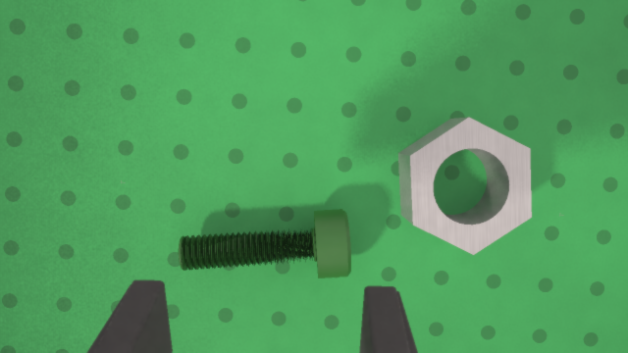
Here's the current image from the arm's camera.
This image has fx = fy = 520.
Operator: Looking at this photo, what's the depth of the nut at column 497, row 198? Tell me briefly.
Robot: From the lens, the nut at column 497, row 198 is about 17.3cm away.
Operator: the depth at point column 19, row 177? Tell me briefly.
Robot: In this image, the depth of point column 19, row 177 is roughly 18.2cm.
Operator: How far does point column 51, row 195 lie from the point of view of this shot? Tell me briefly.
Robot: From the viewpoint of this photo, point column 51, row 195 is 18.3cm away.
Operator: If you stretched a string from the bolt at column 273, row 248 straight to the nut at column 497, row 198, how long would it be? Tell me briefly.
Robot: The bolt at column 273, row 248 and the nut at column 497, row 198 are 7.7cm apart.
